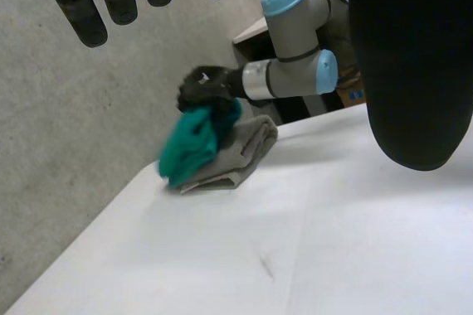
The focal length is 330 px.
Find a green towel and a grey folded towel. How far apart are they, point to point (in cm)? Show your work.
Green towel: pixel (195, 145), depth ≈ 60.2 cm
Grey folded towel: pixel (241, 152), depth ≈ 60.3 cm
Gap across the image ≈ 8.5 cm
Depth gap = 60.3 - 60.2 = 0.1 cm
Total distance = √(gap across the image² + depth gap²) = √(8.5² + 0.1²) = 8.5 cm
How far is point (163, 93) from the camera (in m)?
1.14
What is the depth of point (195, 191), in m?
0.66
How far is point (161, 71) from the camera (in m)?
1.17
